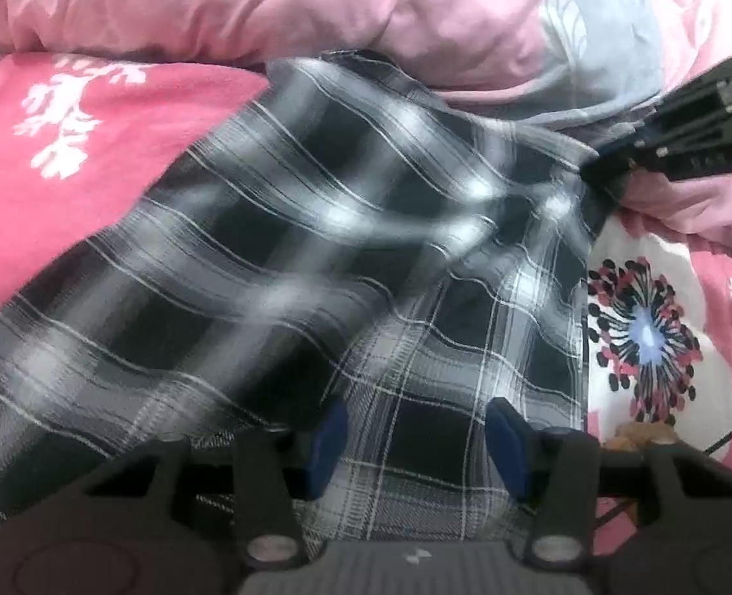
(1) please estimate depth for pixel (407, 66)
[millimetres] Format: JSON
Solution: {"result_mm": 266}
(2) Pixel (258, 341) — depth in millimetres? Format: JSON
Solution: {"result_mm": 163}
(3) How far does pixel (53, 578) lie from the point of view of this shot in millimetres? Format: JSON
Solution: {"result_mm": 46}
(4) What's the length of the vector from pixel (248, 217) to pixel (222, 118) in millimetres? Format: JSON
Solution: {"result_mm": 78}
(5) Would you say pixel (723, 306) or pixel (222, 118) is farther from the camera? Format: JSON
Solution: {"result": "pixel (723, 306)"}
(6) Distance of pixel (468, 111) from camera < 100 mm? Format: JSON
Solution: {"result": false}
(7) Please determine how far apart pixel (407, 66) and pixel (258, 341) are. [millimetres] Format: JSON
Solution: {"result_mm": 194}
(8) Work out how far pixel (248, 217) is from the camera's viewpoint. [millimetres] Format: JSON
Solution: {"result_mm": 193}
